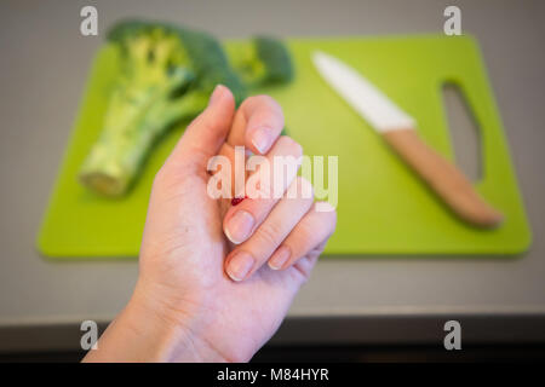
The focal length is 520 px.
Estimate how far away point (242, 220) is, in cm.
27.3
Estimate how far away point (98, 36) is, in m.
0.49
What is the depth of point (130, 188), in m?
0.38
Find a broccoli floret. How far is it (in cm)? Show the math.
Pixel: (153, 96)
Opposite edges: (91, 188), (196, 32)
Size in pixels = √((196 - 91)² + (188 - 32)²) = 188 px
Physical size ≈ 14.2 cm
Distance from the camera = focal length × physical size / size in pixels = 520 × 14.2 / 188 = 39.3 cm
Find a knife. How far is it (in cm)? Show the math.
Pixel: (407, 140)
Opposite edges: (317, 51), (497, 225)
Size in pixels = √((497 - 317)² + (225 - 51)²) = 250 px
Physical size ≈ 18.3 cm
Distance from the camera = focal length × physical size / size in pixels = 520 × 18.3 / 250 = 38.1 cm
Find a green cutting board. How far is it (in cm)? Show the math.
Pixel: (325, 133)
Opposite edges: (56, 184), (503, 137)
Size in pixels = √((503 - 56)² + (184 - 137)²) = 449 px
Physical size ≈ 33.6 cm
Distance from the camera = focal length × physical size / size in pixels = 520 × 33.6 / 449 = 38.9 cm
